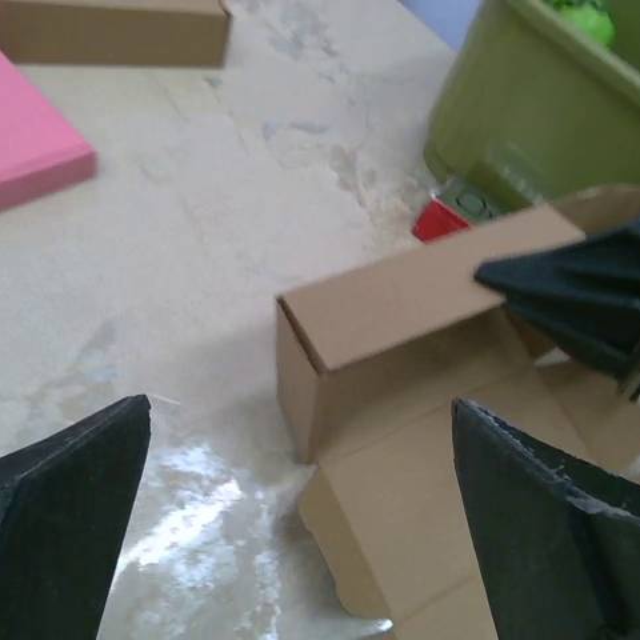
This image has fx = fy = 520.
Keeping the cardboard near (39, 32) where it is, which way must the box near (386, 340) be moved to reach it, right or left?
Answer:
Left
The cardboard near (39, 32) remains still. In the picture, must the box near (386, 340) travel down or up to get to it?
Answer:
Up
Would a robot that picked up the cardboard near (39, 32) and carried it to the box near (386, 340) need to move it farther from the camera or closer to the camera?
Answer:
Closer
